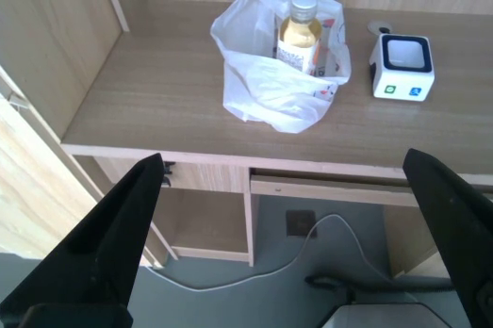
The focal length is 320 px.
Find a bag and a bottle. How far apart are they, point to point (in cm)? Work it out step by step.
Bag: at (277, 95), depth ≈ 49.6 cm
Bottle: at (301, 31), depth ≈ 46.5 cm
Difference in the image plane ≈ 9.4 cm
Depth difference = 49.6 − 46.5 = 3.1 cm
Straight-line distance = √(difference in the image plane² + depth difference²) = √(9.4² + 3.1²) = 9.9 cm
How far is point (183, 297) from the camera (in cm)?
106.6
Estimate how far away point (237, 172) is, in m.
0.576
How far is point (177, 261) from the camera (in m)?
1.135
